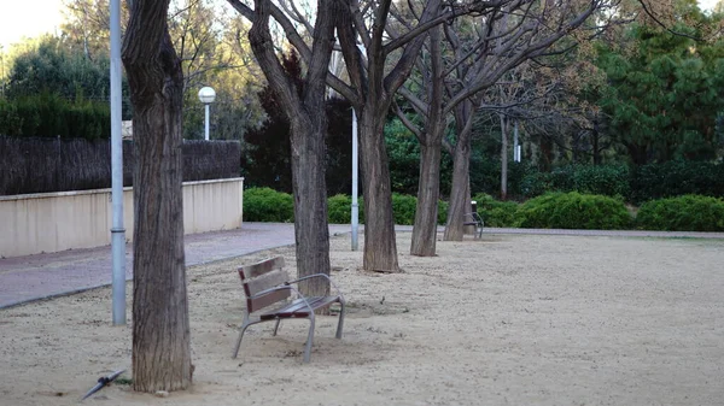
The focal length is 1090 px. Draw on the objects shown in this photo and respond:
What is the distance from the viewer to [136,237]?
26.4 feet

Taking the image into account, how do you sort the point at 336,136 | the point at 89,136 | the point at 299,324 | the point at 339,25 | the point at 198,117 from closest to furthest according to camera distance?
the point at 299,324, the point at 339,25, the point at 89,136, the point at 336,136, the point at 198,117

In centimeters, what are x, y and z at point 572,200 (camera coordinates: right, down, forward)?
(635, -7, 3303)

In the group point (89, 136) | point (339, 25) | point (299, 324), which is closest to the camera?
point (299, 324)

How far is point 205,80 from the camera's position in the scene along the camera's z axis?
1996 inches

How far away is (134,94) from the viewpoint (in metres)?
7.86

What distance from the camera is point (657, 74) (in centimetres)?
4112

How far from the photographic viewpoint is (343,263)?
19.8 meters

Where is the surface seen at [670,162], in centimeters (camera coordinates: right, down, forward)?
(1102, -147, 3912)

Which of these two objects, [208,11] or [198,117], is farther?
[198,117]

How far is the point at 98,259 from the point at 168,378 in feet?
41.6

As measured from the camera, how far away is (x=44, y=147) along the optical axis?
22000mm

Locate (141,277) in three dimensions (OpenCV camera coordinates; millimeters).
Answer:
(-1604, 545, 7973)

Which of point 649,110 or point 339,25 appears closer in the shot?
point 339,25

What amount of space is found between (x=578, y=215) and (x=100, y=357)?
2493 cm

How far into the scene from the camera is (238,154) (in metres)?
32.1

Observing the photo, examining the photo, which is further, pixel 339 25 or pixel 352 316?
pixel 339 25

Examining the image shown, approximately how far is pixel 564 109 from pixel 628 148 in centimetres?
1353

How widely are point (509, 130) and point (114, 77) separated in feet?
117

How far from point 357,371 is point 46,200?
1428cm

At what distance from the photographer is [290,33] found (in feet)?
51.2

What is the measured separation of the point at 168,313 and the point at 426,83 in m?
17.5

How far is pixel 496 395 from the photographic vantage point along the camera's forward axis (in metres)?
8.05
